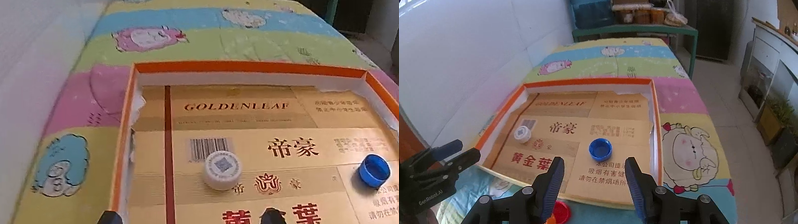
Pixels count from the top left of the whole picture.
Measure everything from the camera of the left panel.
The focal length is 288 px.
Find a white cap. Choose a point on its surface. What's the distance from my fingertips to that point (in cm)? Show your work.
Where the fingertips would meet: at (192, 216), depth: about 13.1 cm
White cap: at (221, 169), depth: about 21.4 cm
Ahead = object depth - fingertip depth = 21.4 - 13.1 = 8.3 cm
Right of the fingertips: about 2.2 cm
Down from the fingertips: about -1.4 cm
Distance = sqrt(ahead^2 + right^2 + down^2) = sqrt(8.3^2 + 2.2^2 + (-1.4)^2) = 8.7 cm
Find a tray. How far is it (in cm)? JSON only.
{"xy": [290, 70], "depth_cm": 32.1}
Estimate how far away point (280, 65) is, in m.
0.316
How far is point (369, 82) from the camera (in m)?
0.317
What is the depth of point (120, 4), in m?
0.599
